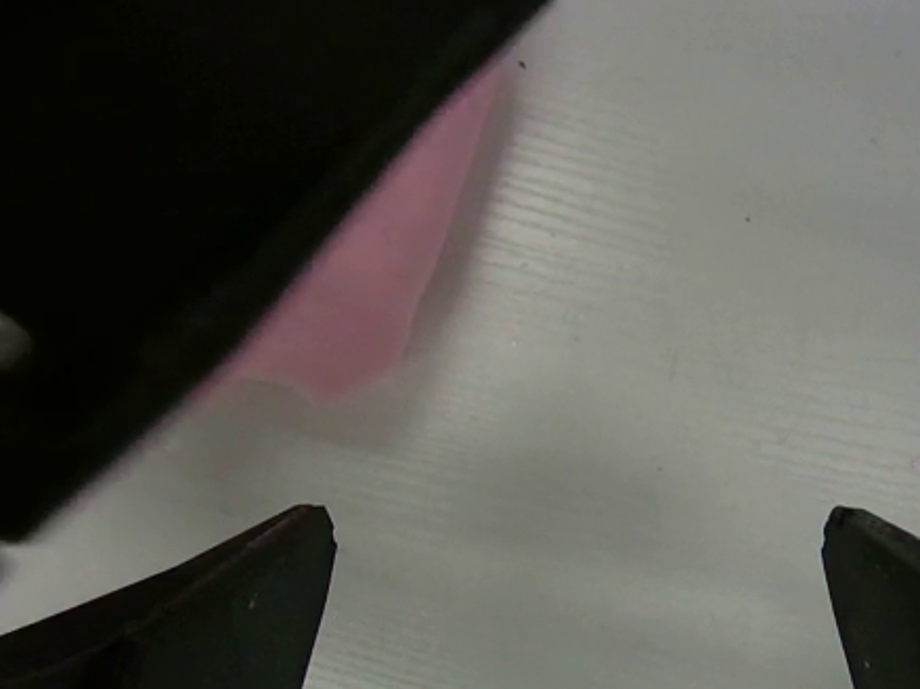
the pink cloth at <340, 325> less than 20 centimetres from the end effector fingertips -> yes
